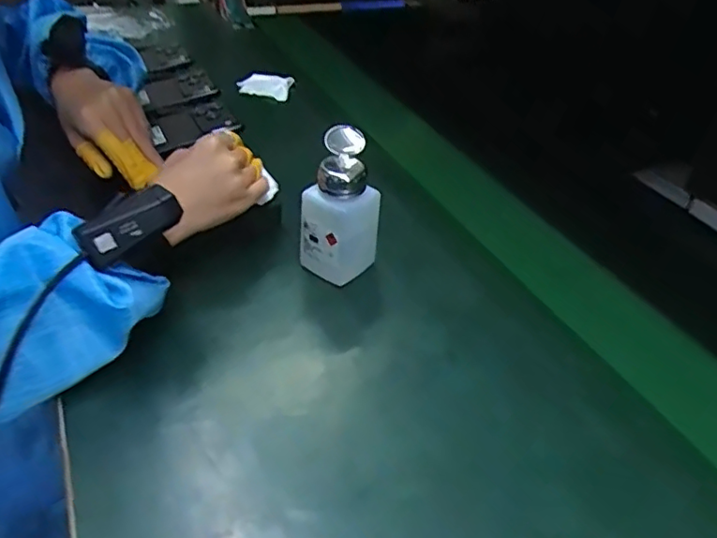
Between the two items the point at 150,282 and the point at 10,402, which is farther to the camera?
the point at 150,282

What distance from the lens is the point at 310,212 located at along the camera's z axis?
48.6cm

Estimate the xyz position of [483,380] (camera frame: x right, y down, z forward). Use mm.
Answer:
(96, 85, 453)

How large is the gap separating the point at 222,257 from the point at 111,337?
13.0 cm

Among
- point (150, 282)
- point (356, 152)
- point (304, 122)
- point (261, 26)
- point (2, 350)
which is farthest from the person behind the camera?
point (261, 26)

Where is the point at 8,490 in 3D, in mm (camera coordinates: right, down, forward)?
(-327, 207, 552)

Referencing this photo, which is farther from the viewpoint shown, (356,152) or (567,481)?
(356,152)

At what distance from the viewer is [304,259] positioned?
1.715 ft

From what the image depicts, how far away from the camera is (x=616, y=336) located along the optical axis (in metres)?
0.53

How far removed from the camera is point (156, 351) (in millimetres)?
452

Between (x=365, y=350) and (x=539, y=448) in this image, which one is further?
(x=365, y=350)

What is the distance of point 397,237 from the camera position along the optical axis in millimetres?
554

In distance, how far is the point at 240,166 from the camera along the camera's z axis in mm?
509

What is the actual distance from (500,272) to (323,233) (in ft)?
0.58

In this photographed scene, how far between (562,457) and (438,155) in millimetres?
413

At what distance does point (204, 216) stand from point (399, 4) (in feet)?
2.99

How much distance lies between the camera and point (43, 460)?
55.2 cm

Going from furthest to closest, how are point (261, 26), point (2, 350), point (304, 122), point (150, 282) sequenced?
point (261, 26), point (304, 122), point (150, 282), point (2, 350)

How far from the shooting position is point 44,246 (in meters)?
0.40

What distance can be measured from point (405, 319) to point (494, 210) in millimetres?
212

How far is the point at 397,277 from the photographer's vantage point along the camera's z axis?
1.745 feet

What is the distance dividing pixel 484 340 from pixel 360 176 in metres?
0.17

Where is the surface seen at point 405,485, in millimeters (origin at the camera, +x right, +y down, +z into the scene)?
(30, 136, 373)
